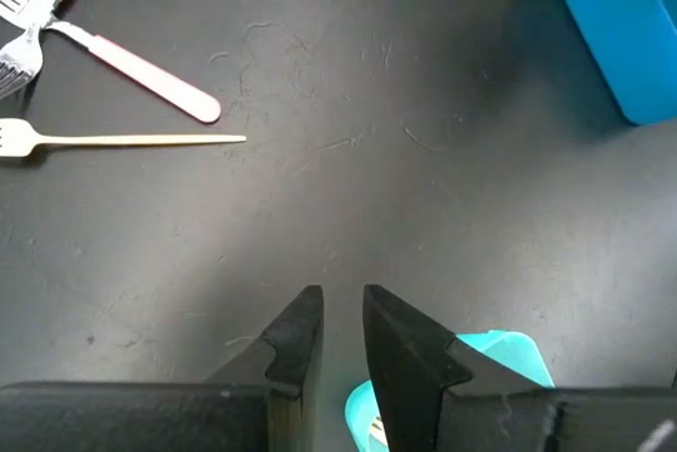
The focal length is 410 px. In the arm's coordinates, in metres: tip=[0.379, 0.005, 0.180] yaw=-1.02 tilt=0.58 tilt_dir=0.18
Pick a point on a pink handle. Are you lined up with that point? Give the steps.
Pink handle: pixel (201, 106)
Going straight down, the gripper lands at: (258, 304)
Gap right in the image ≈ -0.044 m
Gap up in the image ≈ 0.140 m
Image right, in the arm's axes = (cos(yaw), sin(yaw)) = (cos(-1.02), sin(-1.02)) = (0.523, -0.852)
Image up, in the arm's axes = (-sin(yaw), cos(yaw)) = (0.852, 0.523)
Move = gap right × image right + gap up × image up = -0.044 × (0.523, -0.852) + 0.140 × (0.852, 0.523) = (0.096, 0.111) m
New position = tip + move = (0.379, 0.005) + (0.096, 0.111) = (0.475, 0.116) m
Length of the move = √(0.096² + 0.111²) = 0.147 m
Lined up (within 0.02 m)? 0.147 ≥ 0.02, so no
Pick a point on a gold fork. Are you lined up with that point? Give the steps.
Gold fork: pixel (0, 137)
Going straight down, the gripper lands at: (258, 304)
Gap right in the image ≈ -0.166 m
Gap up in the image ≈ 0.103 m
Image right, in the arm's axes = (cos(yaw), sin(yaw)) = (cos(-1.02), sin(-1.02)) = (0.523, -0.852)
Image up, in the arm's axes = (-sin(yaw), cos(yaw)) = (0.852, 0.523)
Move = gap right × image right + gap up × image up = -0.166 × (0.523, -0.852) + 0.103 × (0.852, 0.523) = (0.001, 0.195) m
New position = tip + move = (0.379, 0.005) + (0.001, 0.195) = (0.380, 0.200) m
Length of the move = √(0.001² + 0.195²) = 0.195 m
Lined up (within 0.02 m)? 0.195 ≥ 0.02, so no
